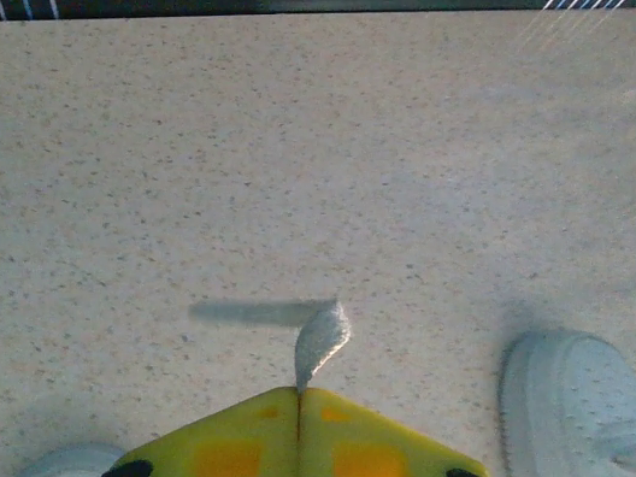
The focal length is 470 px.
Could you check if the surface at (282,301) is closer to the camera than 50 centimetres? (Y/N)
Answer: Y
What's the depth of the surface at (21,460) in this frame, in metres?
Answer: The depth is 0.237 metres.
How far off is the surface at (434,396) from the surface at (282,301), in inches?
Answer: Around 4.7 inches, point to point.
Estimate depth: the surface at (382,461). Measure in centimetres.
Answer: The surface at (382,461) sits about 7.0 centimetres away.
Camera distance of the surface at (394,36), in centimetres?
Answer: Depth: 45.1 centimetres.
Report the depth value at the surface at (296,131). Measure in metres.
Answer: Roughly 0.375 metres from the viewpoint.
